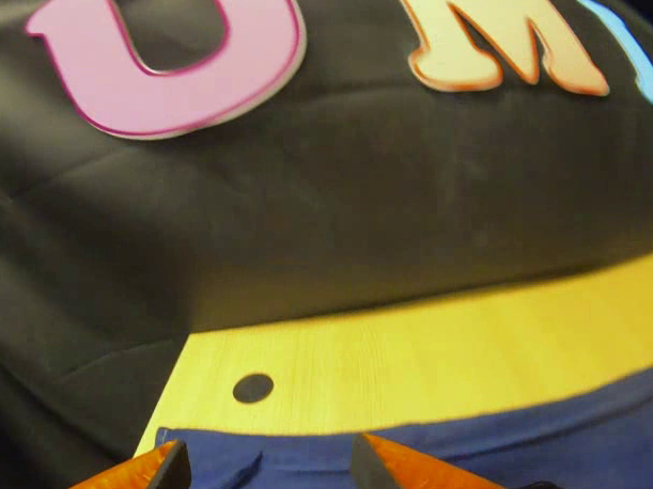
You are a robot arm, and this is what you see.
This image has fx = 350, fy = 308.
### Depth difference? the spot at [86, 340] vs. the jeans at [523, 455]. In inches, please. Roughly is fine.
8

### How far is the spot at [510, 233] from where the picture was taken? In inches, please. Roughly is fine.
14

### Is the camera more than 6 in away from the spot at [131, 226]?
yes

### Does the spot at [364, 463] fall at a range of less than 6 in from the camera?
yes

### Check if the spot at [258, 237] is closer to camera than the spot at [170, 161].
no

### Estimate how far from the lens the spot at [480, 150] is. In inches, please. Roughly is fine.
12

